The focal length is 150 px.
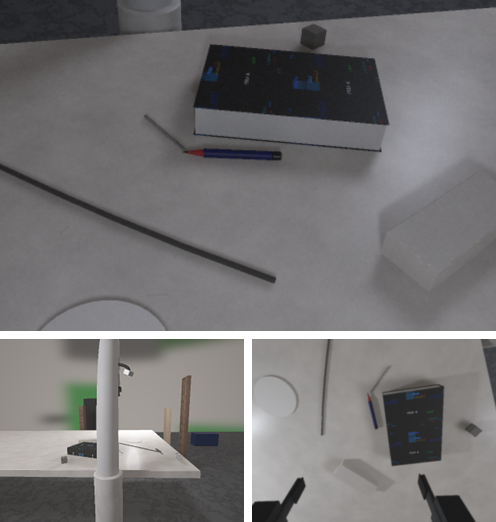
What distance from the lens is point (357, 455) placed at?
1.451 feet

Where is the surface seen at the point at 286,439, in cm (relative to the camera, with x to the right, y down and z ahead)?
(-24.6, 2.6, 42.5)

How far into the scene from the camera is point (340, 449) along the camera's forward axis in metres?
0.43

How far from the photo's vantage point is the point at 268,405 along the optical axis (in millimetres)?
380

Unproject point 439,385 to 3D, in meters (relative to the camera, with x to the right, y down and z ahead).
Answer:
(0.151, -0.103, 0.343)

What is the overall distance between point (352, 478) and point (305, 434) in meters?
0.18

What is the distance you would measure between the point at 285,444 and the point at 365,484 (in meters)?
0.26

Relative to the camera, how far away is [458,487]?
0.49 meters

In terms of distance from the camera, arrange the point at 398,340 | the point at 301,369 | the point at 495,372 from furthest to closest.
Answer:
1. the point at 495,372
2. the point at 301,369
3. the point at 398,340

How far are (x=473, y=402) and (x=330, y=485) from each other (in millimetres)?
479

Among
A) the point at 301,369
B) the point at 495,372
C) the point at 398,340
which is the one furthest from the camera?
the point at 495,372

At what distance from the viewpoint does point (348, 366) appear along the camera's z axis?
343 millimetres

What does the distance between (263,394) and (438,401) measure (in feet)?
1.37

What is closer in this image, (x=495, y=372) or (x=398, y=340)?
(x=398, y=340)

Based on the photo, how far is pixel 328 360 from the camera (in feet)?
1.11

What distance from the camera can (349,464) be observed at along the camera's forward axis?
1.467 ft

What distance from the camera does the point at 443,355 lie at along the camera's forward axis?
0.33m

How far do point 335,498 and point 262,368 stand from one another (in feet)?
1.40

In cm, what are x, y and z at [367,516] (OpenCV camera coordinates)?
(-2.4, 31.7, 55.3)

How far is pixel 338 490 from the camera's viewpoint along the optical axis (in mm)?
502

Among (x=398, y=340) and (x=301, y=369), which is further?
(x=301, y=369)

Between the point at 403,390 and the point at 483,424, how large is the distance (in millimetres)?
239
